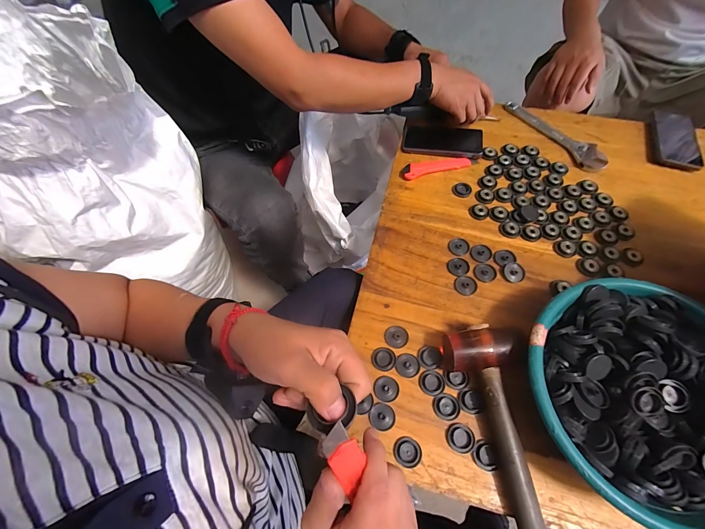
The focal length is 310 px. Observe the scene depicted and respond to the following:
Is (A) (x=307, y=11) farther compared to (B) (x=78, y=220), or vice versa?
(A) (x=307, y=11)

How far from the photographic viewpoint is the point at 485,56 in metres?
1.640

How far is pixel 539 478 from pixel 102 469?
0.455 meters

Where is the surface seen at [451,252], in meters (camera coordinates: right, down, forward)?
(0.170, -0.021, 0.533)

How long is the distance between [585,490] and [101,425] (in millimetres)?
509

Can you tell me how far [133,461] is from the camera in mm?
202

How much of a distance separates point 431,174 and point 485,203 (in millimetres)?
119

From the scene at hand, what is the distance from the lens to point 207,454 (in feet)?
0.760

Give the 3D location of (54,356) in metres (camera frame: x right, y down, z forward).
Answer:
(-0.194, 0.060, 0.202)

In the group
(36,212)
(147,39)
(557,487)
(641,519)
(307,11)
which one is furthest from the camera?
(307,11)

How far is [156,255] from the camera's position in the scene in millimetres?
631

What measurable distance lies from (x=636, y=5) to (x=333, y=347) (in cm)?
115.9

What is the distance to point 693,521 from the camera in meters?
0.308

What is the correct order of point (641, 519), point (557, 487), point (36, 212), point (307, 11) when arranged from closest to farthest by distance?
point (641, 519)
point (557, 487)
point (36, 212)
point (307, 11)

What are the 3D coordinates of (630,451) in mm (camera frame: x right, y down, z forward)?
(301, 202, 336)

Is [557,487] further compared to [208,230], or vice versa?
[208,230]

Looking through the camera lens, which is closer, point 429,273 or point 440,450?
point 440,450

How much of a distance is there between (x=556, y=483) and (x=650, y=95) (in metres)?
1.054

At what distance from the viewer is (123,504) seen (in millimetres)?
186

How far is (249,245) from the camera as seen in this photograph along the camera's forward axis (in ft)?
1.926

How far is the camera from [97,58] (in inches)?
21.83

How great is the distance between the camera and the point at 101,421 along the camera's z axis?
191 millimetres

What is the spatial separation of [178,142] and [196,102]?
162 mm
